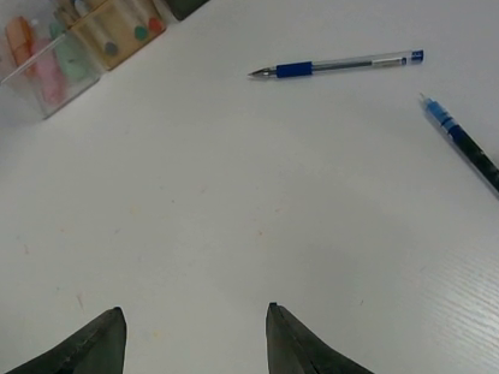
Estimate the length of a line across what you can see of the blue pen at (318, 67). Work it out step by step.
Actual span ≈ 13.6 cm
Endpoints: (249, 75), (423, 56)
Span in pixels = √((423 - 249)² + (75 - 56)²) = 175 px
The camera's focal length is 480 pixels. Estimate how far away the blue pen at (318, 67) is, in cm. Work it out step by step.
Distance = focal length × actual span / span in pixels = 480 × 13.6 / 175 = 37.3 cm
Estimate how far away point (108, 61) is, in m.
0.46
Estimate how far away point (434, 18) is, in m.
0.36
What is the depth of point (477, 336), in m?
0.28
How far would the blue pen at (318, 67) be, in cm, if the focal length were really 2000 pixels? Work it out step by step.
Distance = focal length × actual span / span in pixels = 2000 × 13.6 / 175 = 155.4 cm
